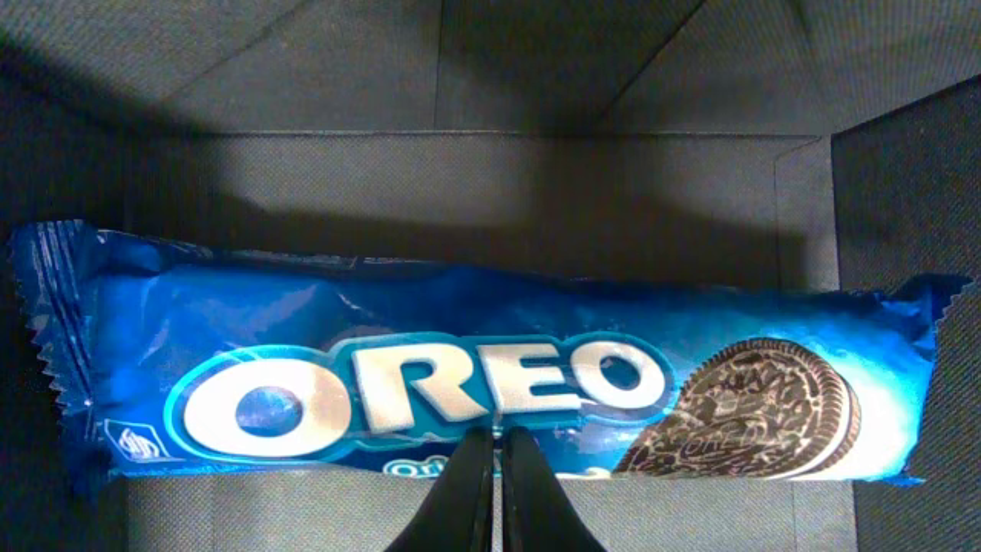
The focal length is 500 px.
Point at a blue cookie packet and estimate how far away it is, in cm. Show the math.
Location: (242, 361)
Endpoints: (41, 354), (922, 409)
Size in the image = sqrt((922 - 41)^2 + (409 - 354)^2) = 883 px
True size: about 16.9 cm
Depth = focal length * true size / size in the image = 500 * 16.9 / 883 = 9.6 cm
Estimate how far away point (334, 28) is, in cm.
8.4
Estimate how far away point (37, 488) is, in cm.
9.1
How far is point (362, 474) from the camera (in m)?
0.127
